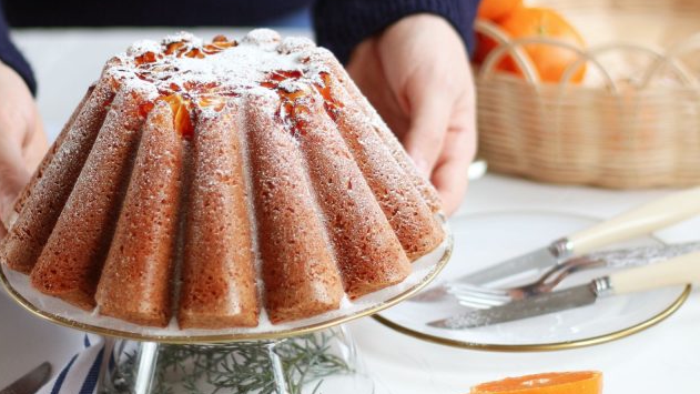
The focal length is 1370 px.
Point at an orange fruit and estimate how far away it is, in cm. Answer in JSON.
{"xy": [541, 51], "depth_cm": 97.5}
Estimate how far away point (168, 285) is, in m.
0.634
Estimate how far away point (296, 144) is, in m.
0.649
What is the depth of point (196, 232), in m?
0.631
